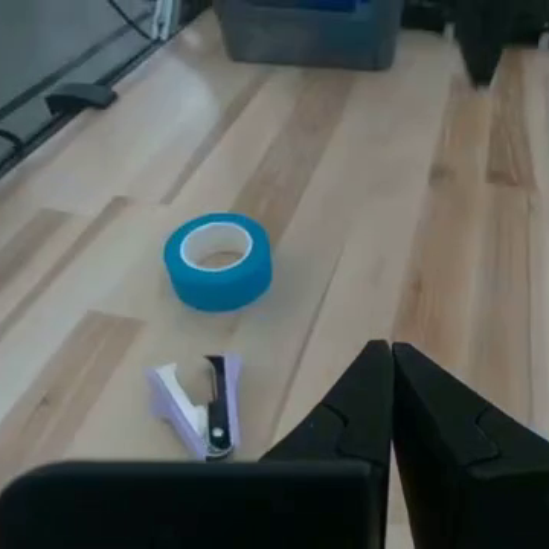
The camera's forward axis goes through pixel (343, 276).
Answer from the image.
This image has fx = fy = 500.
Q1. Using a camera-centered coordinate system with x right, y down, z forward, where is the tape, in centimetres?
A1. [-7.2, 0.6, 28.0]

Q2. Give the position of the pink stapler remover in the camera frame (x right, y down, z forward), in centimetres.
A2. [-6.4, 6.8, 23.0]

